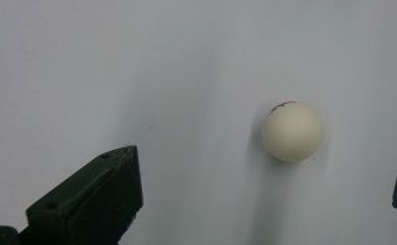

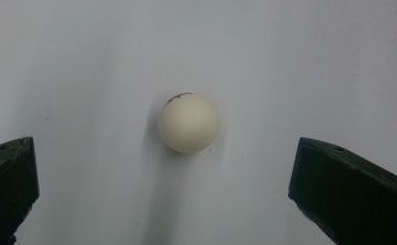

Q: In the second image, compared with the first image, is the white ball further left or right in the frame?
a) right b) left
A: b) left
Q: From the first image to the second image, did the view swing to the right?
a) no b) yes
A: b) yes
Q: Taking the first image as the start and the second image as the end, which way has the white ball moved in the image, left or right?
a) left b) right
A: a) left
